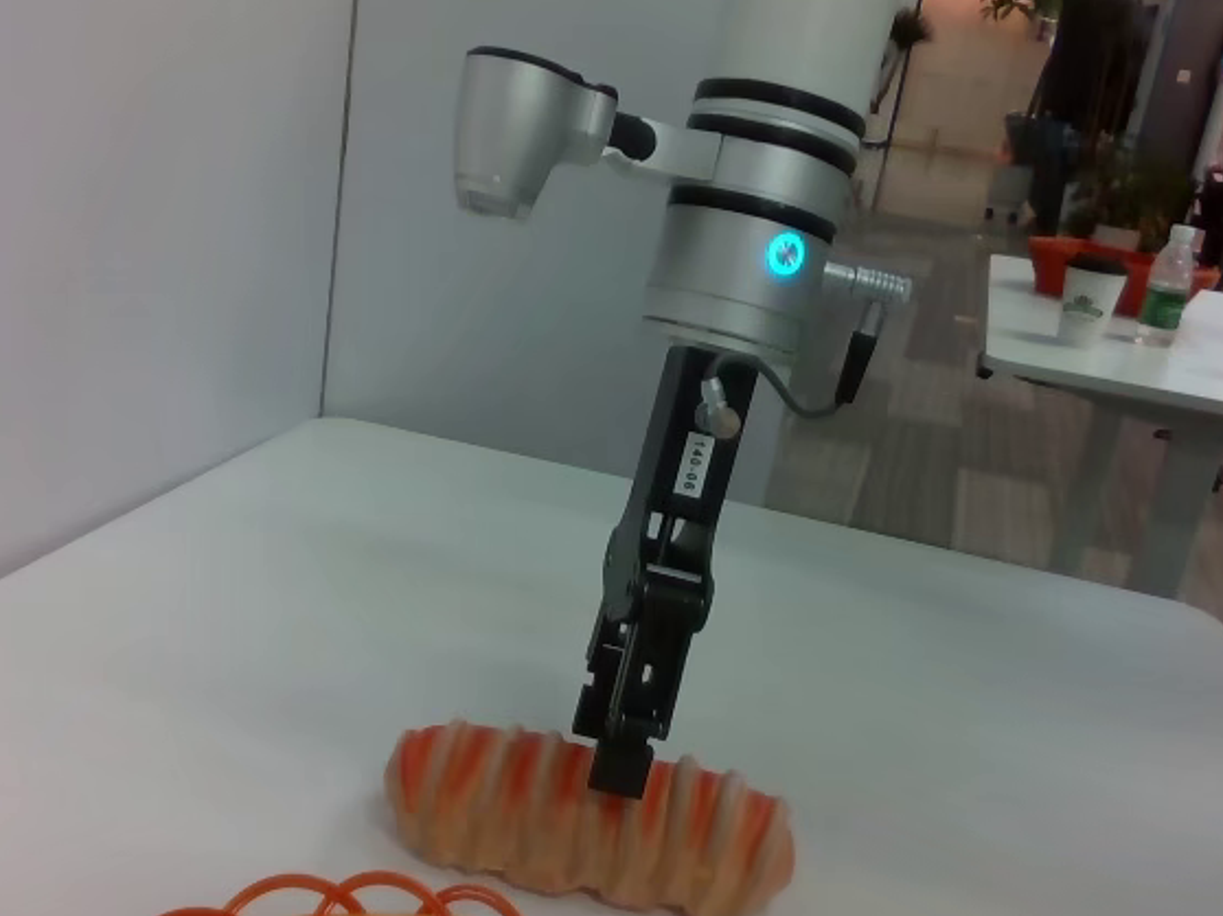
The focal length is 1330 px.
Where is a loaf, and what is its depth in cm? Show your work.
Position in the image: (487, 798)
Opposite edges: (386, 782), (791, 858)
Apparent span = √((791 - 386)² + (858 - 782)²) = 412 px
True span ≈ 13.7 cm
Distance = focal length × true span / apparent span = 1330 × 13.7 / 412 = 44.2 cm
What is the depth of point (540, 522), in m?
0.761
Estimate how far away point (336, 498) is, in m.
0.756
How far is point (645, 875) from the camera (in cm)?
42.9
